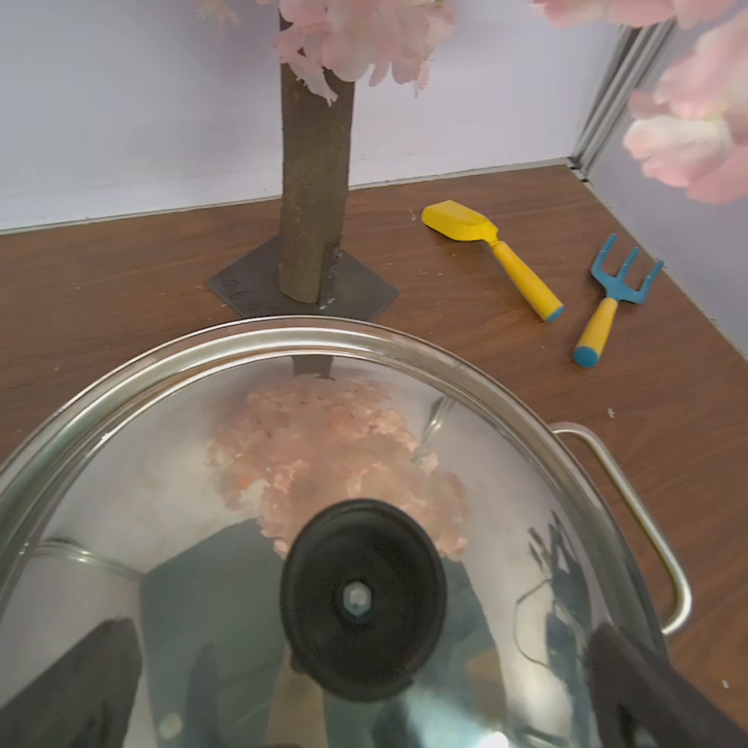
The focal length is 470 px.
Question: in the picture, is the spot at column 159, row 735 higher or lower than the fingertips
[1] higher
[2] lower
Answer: 2

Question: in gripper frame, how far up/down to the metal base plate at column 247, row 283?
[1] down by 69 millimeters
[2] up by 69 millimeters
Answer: 1

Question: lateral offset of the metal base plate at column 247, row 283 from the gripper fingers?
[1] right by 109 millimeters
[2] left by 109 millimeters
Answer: 2

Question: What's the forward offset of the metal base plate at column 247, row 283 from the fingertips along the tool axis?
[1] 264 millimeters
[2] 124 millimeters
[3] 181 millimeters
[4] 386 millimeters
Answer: 4

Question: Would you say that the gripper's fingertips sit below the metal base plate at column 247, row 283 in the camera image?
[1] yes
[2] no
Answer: 1

